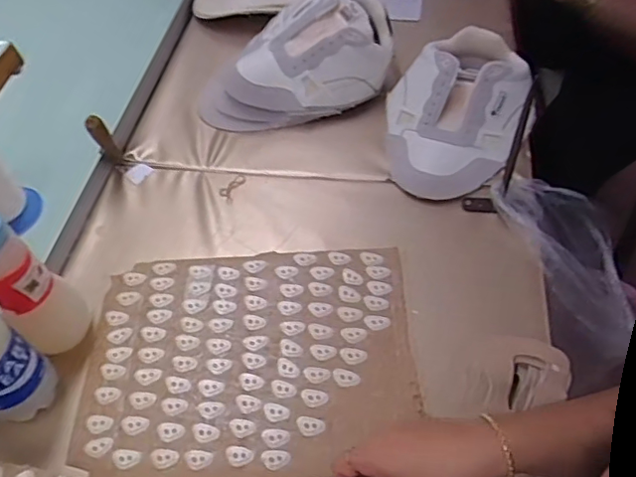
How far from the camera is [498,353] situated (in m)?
0.525

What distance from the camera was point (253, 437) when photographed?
504 millimetres

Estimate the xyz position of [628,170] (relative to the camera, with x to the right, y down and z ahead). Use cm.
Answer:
(56.0, -12.3, 100.2)

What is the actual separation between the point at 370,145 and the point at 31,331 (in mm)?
446

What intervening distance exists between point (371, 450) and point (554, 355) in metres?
0.207

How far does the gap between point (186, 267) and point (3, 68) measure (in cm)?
43.8

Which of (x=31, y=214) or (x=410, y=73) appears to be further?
(x=410, y=73)

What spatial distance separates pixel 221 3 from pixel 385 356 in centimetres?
63.5

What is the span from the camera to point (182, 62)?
89.8 centimetres

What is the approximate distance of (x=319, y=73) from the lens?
0.728 metres

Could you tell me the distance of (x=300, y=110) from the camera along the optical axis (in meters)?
0.743

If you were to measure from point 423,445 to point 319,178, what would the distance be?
1.249 feet

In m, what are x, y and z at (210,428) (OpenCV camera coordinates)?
(-0.099, 0.175, 0.511)

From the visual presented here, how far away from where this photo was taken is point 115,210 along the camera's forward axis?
68.0 cm

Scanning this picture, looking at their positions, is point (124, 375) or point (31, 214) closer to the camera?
point (124, 375)

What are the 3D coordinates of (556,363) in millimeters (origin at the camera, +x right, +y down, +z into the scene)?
(218, 114, 508)

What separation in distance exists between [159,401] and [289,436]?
130 mm

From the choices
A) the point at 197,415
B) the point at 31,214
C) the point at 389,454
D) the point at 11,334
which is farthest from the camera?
the point at 31,214

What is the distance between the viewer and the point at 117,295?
0.603 m

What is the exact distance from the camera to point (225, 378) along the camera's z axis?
0.540 m

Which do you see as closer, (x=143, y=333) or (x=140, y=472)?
(x=140, y=472)

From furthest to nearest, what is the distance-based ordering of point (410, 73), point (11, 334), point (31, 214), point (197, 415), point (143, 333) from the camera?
point (410, 73), point (31, 214), point (143, 333), point (197, 415), point (11, 334)

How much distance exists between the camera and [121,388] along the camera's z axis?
1.774 ft
